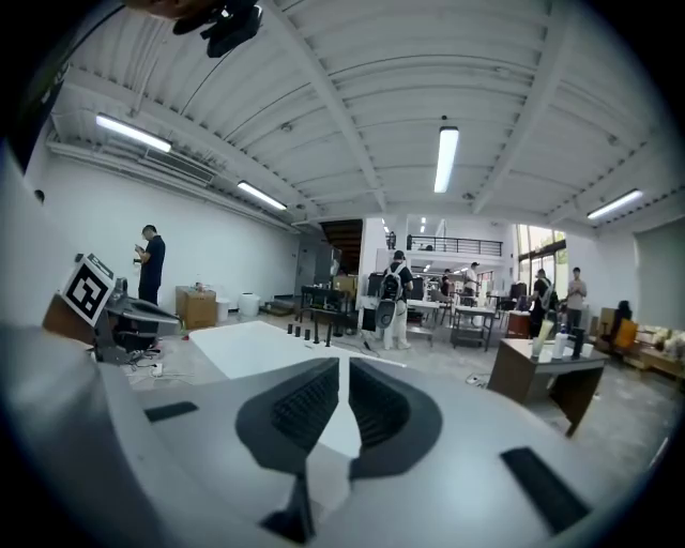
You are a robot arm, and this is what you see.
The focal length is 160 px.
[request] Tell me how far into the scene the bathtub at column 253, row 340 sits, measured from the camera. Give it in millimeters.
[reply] 1102
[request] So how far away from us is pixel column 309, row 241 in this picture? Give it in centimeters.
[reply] 528.9
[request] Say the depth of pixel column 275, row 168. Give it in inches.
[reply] 91.0
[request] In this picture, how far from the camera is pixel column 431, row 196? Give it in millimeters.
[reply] 2703
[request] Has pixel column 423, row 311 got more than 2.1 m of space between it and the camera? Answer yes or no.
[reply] yes
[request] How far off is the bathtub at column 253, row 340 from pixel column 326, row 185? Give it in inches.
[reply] 111.4
